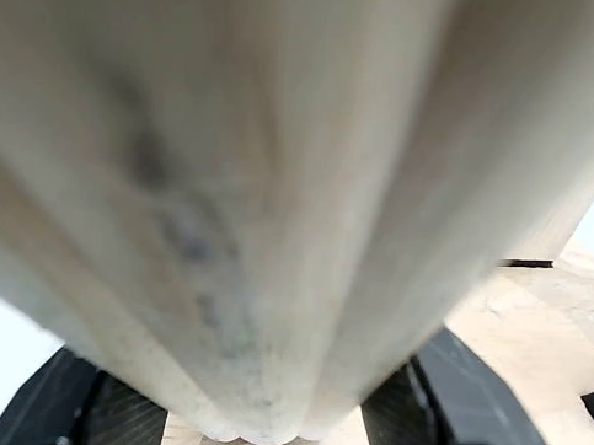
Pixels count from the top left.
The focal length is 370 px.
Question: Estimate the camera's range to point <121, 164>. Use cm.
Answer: 3.5 centimeters

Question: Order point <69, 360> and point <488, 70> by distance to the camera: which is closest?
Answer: point <488, 70>

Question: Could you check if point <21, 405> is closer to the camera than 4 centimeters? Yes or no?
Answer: no

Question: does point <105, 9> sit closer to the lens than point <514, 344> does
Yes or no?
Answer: yes

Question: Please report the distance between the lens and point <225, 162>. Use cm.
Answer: 3.6 centimeters

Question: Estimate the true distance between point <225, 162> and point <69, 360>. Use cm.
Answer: 5.1 centimeters

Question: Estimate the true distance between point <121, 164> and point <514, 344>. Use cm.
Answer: 18.6 centimeters

